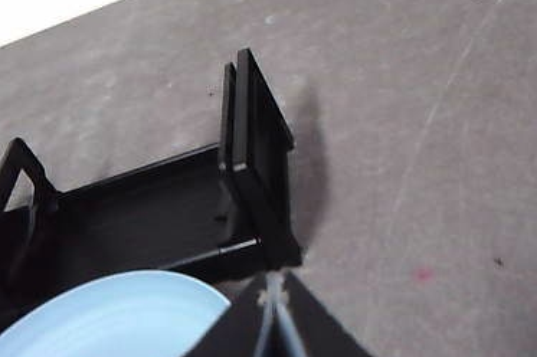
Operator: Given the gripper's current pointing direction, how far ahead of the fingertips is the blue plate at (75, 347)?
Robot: 7.8 in
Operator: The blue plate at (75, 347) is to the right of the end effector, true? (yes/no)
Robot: No
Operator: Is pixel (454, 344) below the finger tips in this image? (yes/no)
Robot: Yes
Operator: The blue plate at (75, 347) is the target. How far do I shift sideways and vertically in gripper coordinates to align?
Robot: Left: 4.5 in, then down: 6.5 in
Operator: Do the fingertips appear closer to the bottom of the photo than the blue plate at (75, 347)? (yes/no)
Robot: No
